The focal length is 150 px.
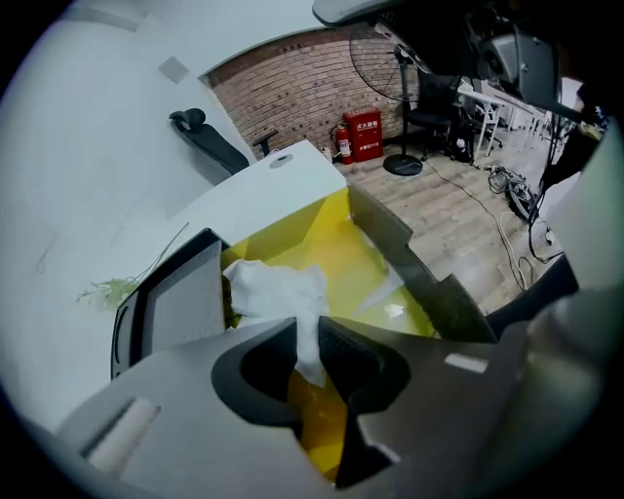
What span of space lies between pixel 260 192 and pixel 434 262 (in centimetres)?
102.7

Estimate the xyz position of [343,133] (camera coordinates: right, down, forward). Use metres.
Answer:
(0.355, -1.186, 1.268)

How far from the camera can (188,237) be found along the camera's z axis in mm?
319

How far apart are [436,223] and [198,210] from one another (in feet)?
4.46

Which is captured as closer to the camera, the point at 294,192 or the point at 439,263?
the point at 294,192

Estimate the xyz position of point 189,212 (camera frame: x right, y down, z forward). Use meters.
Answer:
(-0.403, -0.118, 0.409)

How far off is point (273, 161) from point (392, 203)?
106.0cm

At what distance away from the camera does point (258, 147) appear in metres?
1.36

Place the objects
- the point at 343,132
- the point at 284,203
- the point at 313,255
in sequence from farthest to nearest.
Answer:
the point at 343,132
the point at 284,203
the point at 313,255

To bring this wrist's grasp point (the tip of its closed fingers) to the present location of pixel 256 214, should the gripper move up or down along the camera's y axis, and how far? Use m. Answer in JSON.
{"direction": "up", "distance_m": 0.115}

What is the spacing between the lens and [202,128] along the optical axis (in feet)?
2.28

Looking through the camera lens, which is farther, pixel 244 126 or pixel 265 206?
pixel 244 126

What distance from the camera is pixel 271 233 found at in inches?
6.61

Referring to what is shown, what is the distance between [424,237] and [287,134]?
1.59 meters

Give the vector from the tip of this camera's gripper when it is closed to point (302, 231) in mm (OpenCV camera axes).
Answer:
(-16, -74, 70)

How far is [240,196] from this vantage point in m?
0.33

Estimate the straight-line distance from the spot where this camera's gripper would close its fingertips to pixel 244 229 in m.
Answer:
0.21

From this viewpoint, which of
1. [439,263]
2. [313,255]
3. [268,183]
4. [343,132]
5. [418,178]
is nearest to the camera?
[313,255]

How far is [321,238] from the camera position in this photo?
7.34 inches

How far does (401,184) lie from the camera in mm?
1147

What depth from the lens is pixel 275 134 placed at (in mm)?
1070

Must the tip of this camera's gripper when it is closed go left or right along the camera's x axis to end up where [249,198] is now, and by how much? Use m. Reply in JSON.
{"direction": "left", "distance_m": 0.143}

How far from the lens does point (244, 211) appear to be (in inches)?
11.25

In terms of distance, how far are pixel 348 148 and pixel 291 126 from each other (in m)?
0.66

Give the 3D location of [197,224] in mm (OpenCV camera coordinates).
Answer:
(-298, -62, 336)

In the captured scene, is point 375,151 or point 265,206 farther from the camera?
point 375,151

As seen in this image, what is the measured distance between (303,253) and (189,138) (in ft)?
3.17
